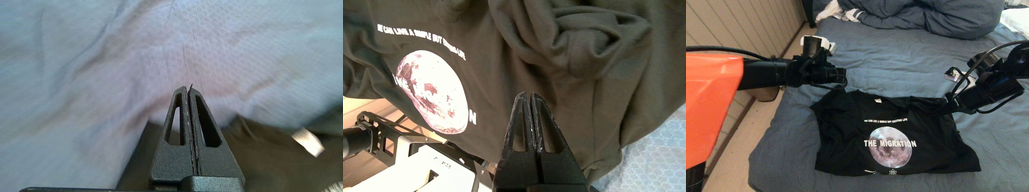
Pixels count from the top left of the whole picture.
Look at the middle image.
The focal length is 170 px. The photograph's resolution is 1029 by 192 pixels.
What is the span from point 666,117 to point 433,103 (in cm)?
25.3

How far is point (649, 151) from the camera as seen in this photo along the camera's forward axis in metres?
0.152

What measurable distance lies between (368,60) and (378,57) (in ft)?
0.042

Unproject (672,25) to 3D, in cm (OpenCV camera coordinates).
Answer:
(9.7, -4.4, 10.5)

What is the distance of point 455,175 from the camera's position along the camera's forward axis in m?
0.438

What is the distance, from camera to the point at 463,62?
173mm

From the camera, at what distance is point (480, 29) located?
0.489 feet

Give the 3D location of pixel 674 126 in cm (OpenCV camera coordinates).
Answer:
(12.8, 2.4, 13.7)

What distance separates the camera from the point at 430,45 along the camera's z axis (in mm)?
195

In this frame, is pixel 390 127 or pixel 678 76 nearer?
pixel 678 76

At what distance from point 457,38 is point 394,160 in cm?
53.1

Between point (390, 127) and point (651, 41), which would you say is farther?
point (390, 127)

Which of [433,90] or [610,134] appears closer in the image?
[610,134]

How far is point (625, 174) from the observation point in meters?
0.173

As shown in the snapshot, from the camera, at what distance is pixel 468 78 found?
7.26 inches

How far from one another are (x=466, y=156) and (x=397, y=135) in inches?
8.43

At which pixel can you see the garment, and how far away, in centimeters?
(584, 88), 13.0 centimeters

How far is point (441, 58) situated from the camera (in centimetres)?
19.7
